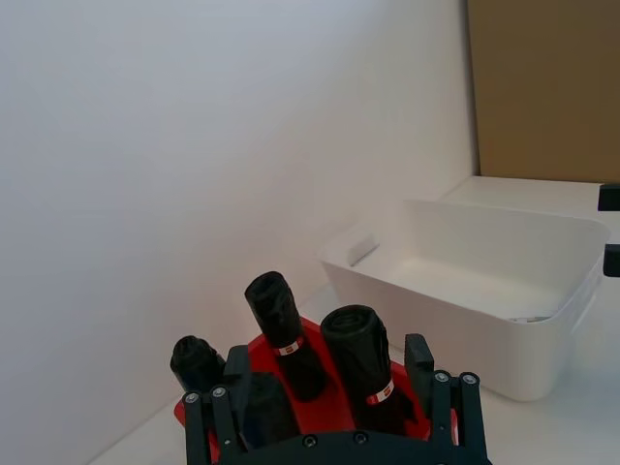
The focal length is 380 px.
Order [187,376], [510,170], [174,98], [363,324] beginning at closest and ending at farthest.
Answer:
[363,324], [187,376], [174,98], [510,170]

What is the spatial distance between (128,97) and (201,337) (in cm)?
31.2

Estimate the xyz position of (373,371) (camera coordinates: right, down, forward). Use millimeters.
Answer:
(49, 115, 302)

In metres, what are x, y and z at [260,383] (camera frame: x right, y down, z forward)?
(-0.036, 0.108, 0.263)

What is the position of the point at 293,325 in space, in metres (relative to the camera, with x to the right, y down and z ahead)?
(-0.019, 0.100, 0.390)

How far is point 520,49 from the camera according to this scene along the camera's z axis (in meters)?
0.73

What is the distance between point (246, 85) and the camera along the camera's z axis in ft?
1.65

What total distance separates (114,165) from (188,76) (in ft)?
0.45

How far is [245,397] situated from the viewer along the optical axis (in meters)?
0.16

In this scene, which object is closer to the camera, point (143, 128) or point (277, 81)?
point (143, 128)

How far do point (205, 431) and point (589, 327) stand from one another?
18.48 inches

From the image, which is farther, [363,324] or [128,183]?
[128,183]

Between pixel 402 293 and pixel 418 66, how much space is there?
51.1cm

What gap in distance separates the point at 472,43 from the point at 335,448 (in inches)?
34.77

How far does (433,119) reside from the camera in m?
0.78

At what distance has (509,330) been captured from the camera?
32.4cm

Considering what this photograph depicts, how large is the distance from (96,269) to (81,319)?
56 millimetres

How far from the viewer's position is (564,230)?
44.7 cm

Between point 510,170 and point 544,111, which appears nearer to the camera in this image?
point 544,111

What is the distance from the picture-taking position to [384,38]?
0.66 metres

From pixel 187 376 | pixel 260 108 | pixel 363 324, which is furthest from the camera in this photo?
pixel 260 108

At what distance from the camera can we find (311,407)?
0.43m

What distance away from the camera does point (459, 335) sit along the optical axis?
0.37m
